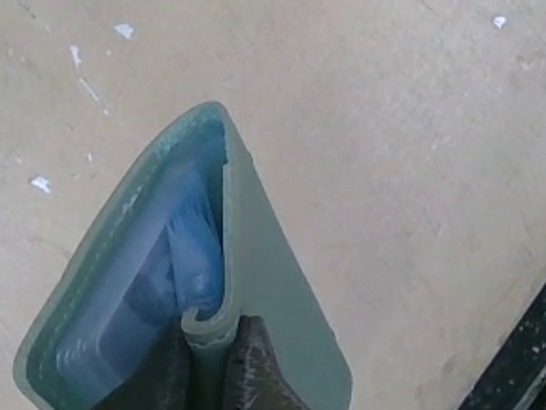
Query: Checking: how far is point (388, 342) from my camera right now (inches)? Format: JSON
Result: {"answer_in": 13.8}
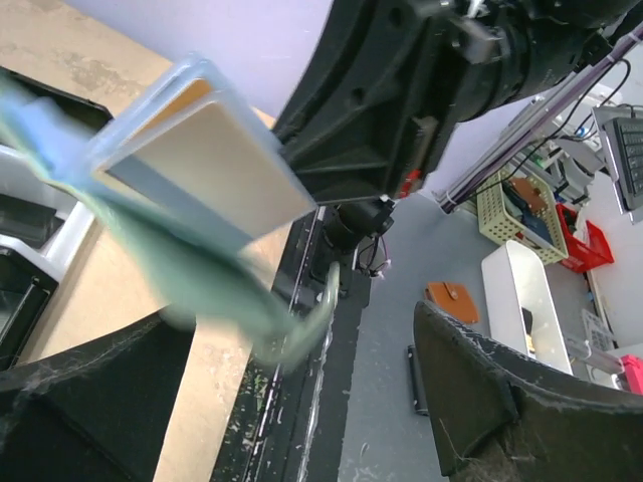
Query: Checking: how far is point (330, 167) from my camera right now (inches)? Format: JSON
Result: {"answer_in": 7.6}
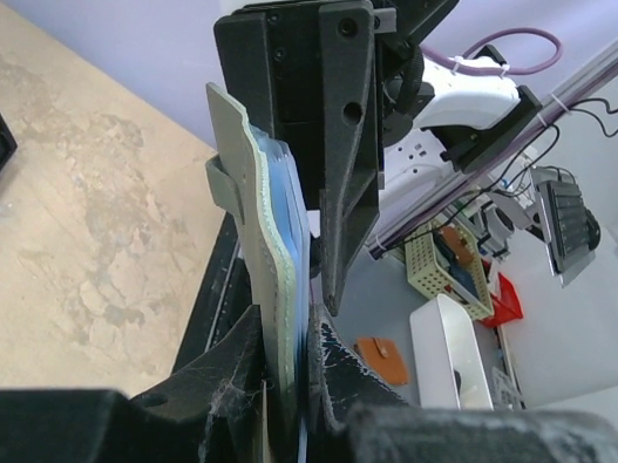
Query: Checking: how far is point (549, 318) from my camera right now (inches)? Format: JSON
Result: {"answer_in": 115.9}
